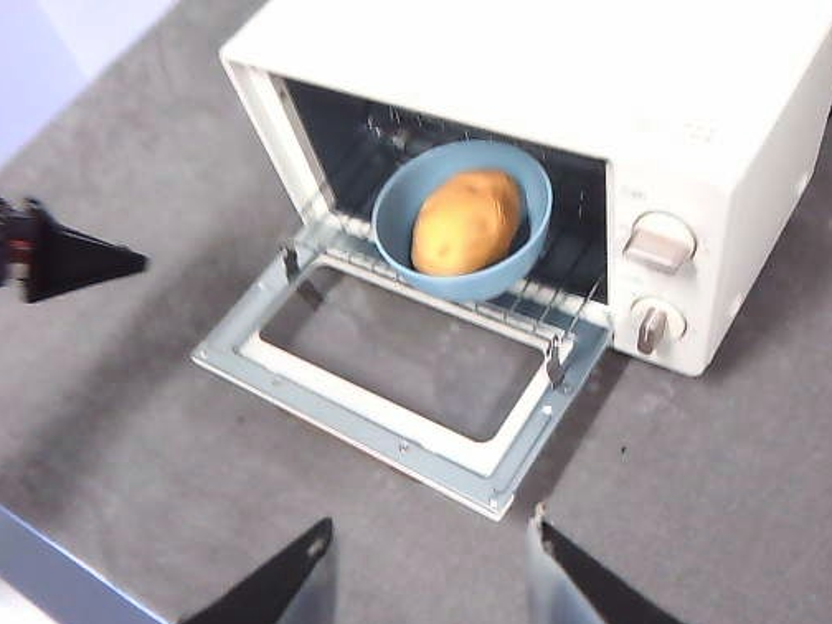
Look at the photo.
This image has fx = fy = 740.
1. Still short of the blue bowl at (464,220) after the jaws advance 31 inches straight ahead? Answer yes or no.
no
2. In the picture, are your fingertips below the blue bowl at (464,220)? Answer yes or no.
yes
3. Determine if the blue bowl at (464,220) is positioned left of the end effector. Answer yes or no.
no
